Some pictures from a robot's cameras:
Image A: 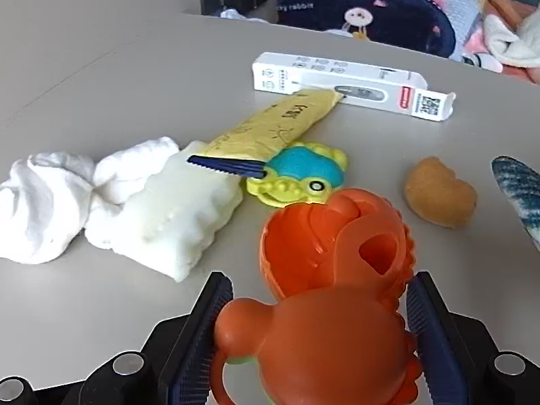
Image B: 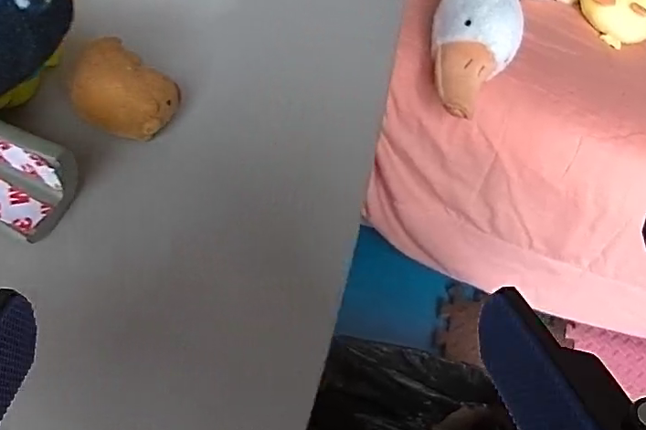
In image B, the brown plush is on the left.
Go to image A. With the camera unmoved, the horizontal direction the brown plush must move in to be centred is left.
